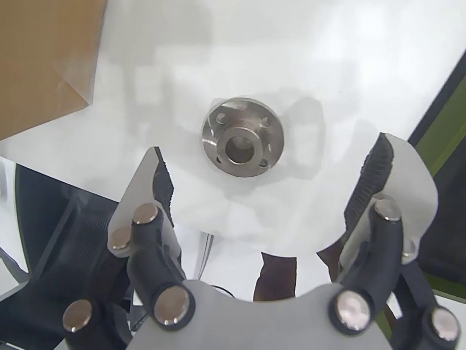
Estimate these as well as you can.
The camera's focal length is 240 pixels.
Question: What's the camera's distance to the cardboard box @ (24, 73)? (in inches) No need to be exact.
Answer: 4

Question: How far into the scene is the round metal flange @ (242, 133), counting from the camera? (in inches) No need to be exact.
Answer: 6

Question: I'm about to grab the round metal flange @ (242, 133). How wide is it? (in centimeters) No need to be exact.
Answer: 6

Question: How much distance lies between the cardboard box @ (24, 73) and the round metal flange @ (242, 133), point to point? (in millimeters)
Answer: 112

